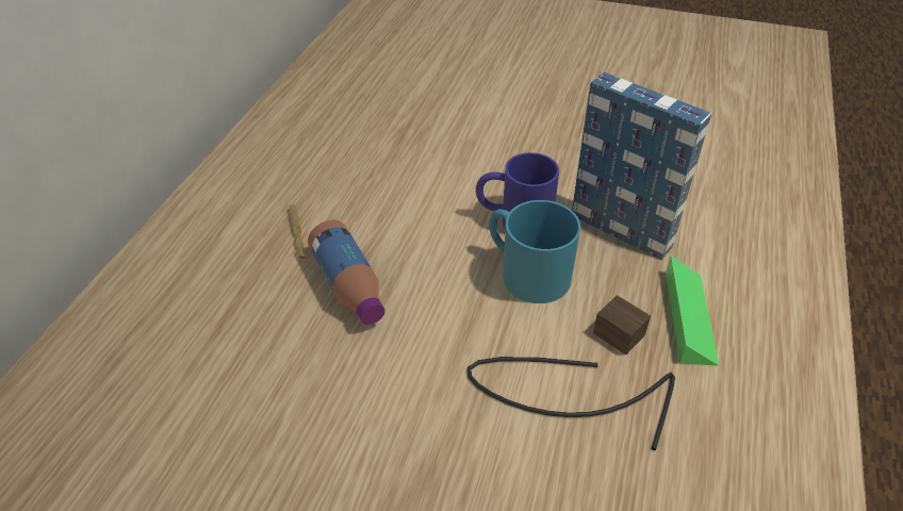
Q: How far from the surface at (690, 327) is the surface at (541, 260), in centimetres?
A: 18
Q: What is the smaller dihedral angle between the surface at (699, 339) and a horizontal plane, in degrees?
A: 37
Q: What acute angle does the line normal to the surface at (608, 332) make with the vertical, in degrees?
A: 90
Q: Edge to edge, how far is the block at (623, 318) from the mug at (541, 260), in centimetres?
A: 6
